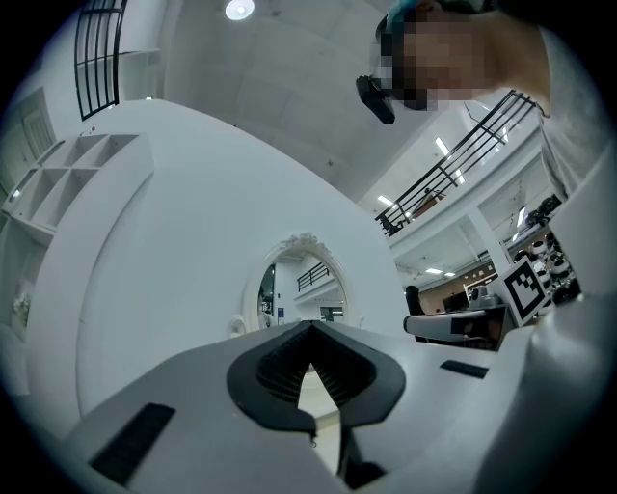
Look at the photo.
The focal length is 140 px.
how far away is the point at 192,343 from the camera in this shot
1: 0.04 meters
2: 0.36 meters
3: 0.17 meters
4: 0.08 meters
2
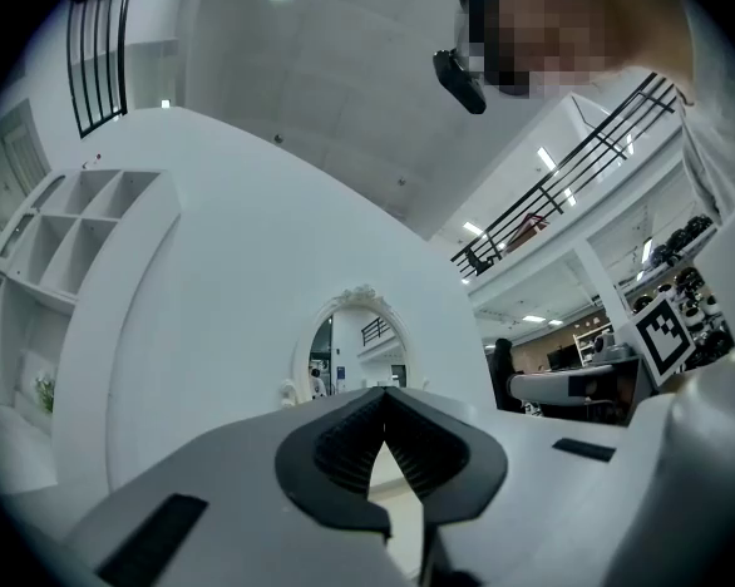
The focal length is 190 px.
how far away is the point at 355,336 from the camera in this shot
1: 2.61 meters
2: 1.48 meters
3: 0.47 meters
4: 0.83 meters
4
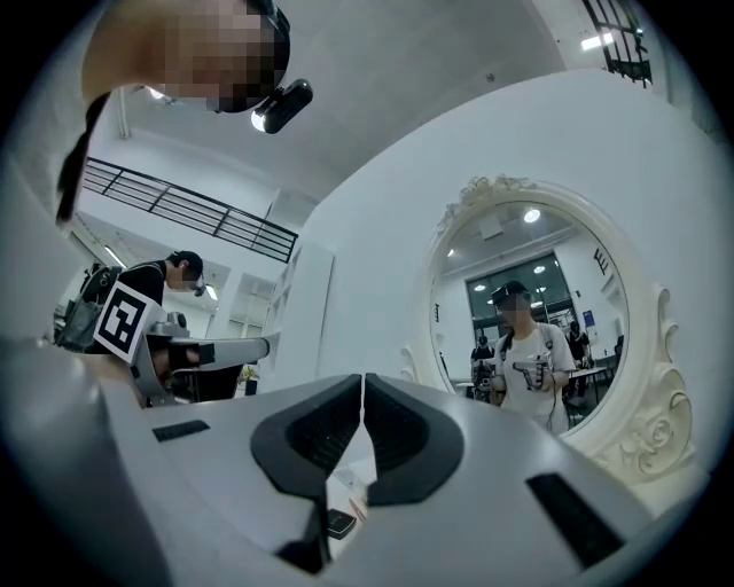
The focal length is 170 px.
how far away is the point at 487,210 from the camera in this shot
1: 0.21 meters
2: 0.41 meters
2
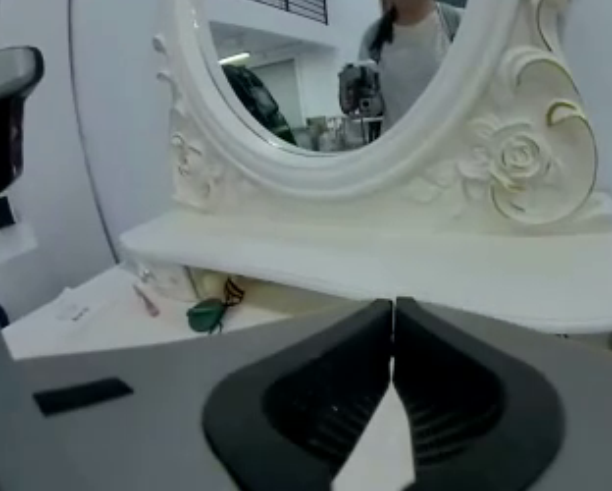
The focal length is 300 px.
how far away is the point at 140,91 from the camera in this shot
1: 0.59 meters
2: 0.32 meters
1
